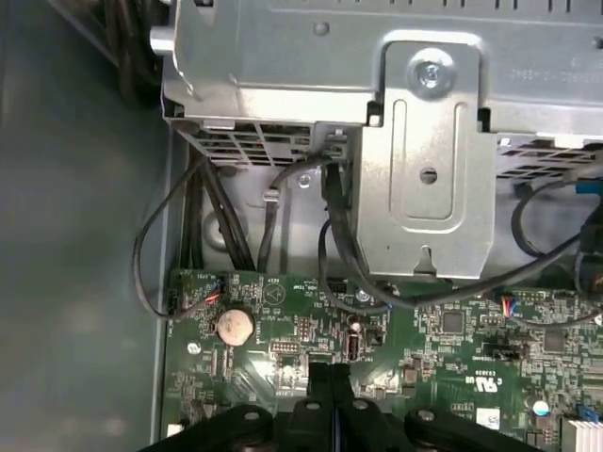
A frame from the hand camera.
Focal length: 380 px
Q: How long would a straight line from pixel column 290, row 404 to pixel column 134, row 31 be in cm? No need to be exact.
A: 19 centimetres
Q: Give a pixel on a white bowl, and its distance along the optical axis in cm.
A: Not in the image
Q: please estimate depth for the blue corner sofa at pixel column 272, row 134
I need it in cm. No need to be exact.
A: No blue corner sofa in view
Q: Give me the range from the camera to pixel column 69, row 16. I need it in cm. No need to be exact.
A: 11 centimetres
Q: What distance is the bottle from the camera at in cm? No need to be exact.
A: Bottle not found
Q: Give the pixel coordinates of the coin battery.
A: column 235, row 326
